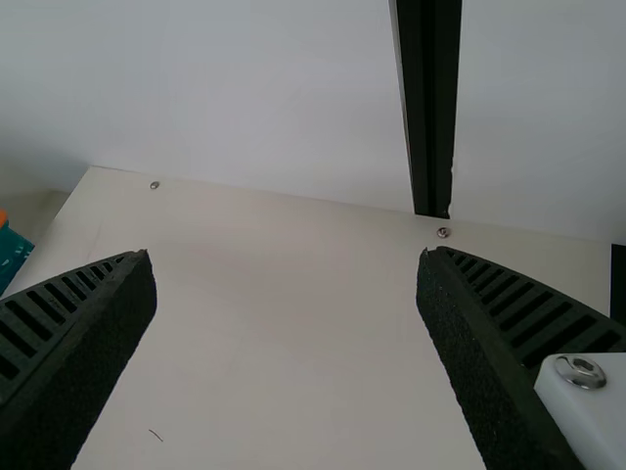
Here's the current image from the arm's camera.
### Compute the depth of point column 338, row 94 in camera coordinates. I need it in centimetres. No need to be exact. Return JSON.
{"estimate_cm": 33}

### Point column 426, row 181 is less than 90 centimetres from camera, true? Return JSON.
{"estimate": true}

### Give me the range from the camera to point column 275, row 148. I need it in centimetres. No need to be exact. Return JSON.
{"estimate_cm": 44}

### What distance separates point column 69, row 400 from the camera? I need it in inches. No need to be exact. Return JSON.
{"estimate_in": 3}

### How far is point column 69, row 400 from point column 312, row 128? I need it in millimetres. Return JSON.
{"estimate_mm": 345}

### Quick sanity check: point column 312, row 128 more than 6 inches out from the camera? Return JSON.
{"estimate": true}

